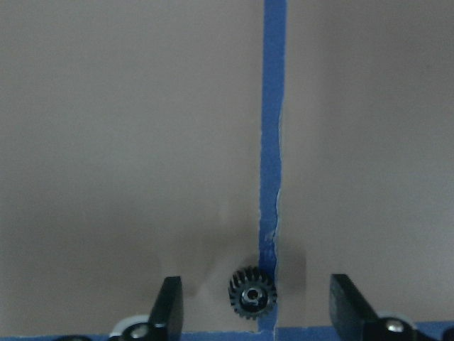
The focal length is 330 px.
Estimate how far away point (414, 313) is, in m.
0.165
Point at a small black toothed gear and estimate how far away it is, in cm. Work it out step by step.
Pixel: (252, 294)
Edge pixels: (242, 268), (260, 315)
Apparent size = sqrt((260 - 242)**2 + (315 - 268)**2) = 50 px
Physical size ~ 2.2 cm
Distance from the camera = focal length * physical size / apparent size = 330 * 2.2 / 50 = 14.5 cm
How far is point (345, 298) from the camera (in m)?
0.130
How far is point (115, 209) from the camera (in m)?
0.148
